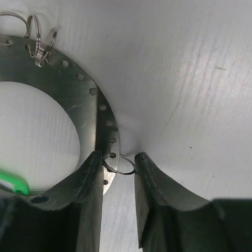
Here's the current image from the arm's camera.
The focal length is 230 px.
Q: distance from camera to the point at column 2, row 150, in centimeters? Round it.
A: Approx. 16 cm
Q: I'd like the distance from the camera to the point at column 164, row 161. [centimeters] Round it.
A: Approx. 15 cm
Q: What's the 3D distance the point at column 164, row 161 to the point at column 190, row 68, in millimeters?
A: Approx. 63 mm
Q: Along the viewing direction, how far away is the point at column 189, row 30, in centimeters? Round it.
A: Approx. 12 cm
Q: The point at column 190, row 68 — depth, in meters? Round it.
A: Approx. 0.13 m
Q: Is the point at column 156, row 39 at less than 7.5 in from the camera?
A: Yes
